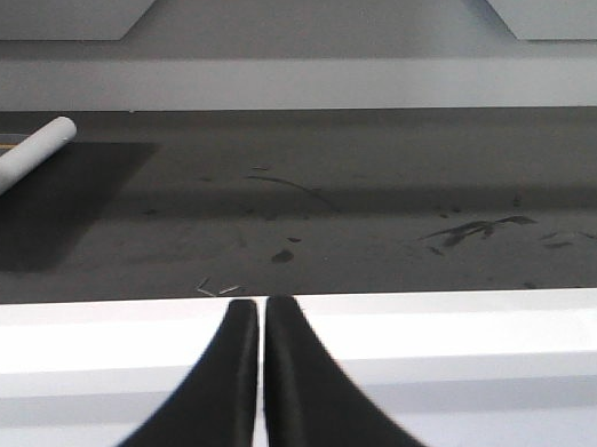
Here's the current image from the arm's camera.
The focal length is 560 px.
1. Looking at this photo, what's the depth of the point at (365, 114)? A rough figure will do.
40 in or so.
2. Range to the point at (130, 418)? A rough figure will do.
I'd say 13 in.
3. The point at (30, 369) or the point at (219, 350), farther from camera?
My answer is the point at (30, 369).
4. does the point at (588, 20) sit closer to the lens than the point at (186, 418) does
Nope.
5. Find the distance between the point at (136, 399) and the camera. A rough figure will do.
Approximately 13 in.
